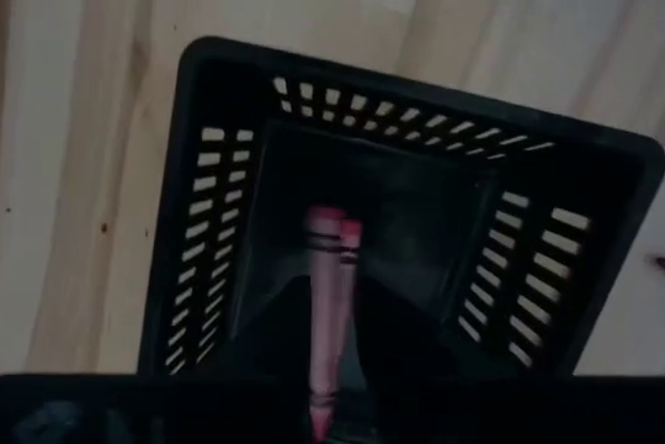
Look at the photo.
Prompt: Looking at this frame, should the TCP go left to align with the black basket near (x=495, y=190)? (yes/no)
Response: No.

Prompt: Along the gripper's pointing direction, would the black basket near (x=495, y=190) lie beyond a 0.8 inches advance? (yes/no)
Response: Yes.

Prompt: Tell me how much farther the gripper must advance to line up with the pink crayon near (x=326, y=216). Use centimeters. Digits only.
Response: 4.1

